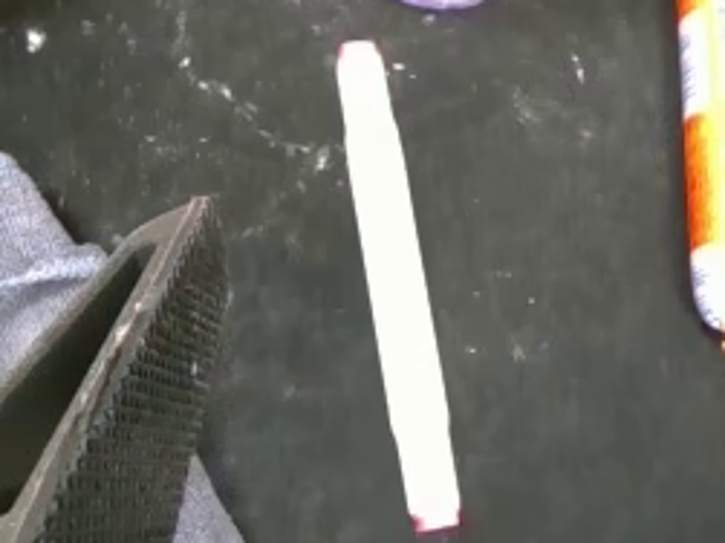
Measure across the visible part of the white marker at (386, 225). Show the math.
Actual size: about 15.5 cm
Opposite edges: (356, 41), (437, 526)
Size in the image = sqrt((437 - 356)^2 + (526 - 41)^2) = 492 px
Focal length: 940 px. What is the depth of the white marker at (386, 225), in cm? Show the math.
Distance from the camera = focal length * actual size / size in the image = 940 * 15.5 / 492 = 29.6 cm
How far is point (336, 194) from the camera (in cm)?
29.3
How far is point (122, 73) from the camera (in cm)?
28.4
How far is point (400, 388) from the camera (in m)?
0.27
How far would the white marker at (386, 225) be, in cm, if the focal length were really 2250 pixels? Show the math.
Distance from the camera = focal length * actual size / size in the image = 2250 * 15.5 / 492 = 70.9 cm
